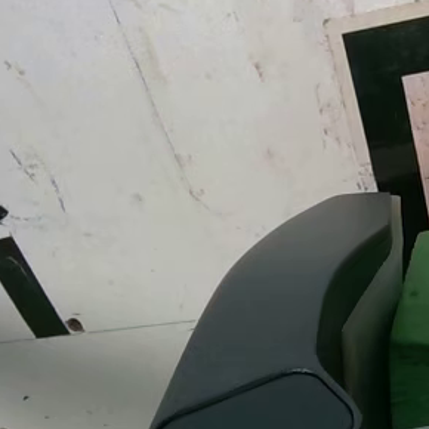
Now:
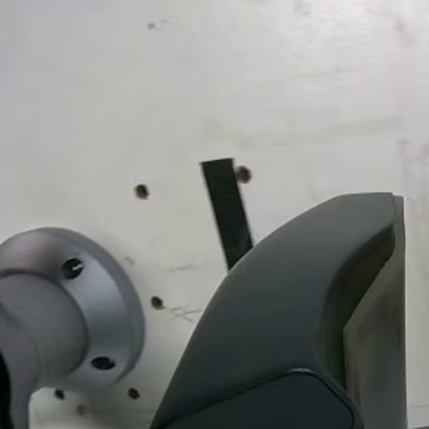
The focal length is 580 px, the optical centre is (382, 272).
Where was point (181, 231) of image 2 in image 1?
out of view
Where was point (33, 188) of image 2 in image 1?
out of view
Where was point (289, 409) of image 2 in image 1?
on the gripper
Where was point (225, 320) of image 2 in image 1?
on the gripper
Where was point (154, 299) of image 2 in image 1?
out of view
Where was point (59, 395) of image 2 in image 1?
out of view
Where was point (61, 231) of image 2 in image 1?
out of view
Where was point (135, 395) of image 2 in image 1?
out of view
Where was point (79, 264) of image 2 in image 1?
out of view
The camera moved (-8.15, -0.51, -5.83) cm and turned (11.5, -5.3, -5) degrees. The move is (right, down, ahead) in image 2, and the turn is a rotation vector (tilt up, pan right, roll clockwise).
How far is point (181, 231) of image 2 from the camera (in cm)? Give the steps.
In image 1: out of view, so can't triangulate
Depth ≈ 33.1 cm
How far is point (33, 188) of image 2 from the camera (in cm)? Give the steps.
In image 1: out of view, so can't triangulate
Depth ≈ 34.5 cm
